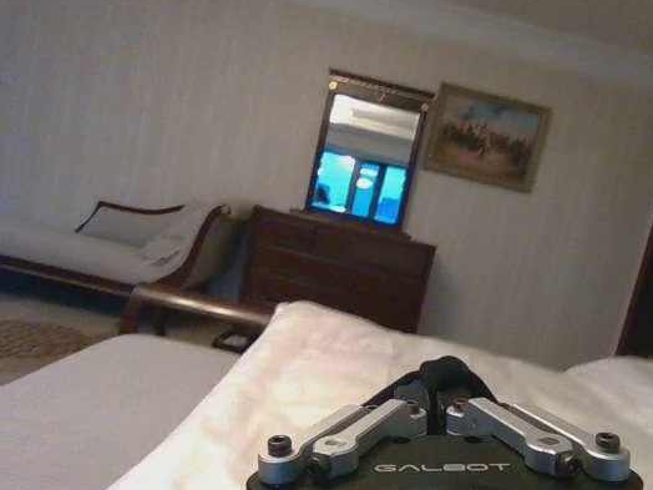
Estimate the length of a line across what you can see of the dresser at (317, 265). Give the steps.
Physical size: about 108.3 cm
Opposite edges: (248, 254), (425, 284)
Apparent size = sqrt((425 - 248)^2 + (284 - 254)^2) = 180 px
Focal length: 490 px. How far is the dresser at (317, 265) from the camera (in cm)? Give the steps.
Distance = focal length * physical size / apparent size = 490 * 108.3 / 180 = 294.8 cm
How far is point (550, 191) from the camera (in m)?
3.433
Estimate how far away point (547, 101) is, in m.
3.357
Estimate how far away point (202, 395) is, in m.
1.189
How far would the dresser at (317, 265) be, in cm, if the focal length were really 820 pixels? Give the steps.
Distance = focal length * physical size / apparent size = 820 * 108.3 / 180 = 493.4 cm
